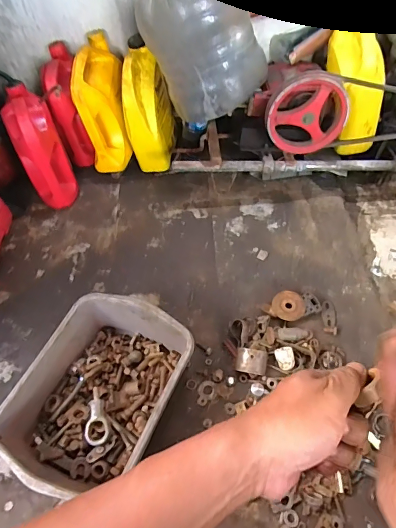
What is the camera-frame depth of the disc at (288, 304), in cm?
86.9
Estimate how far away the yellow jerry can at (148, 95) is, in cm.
105.5
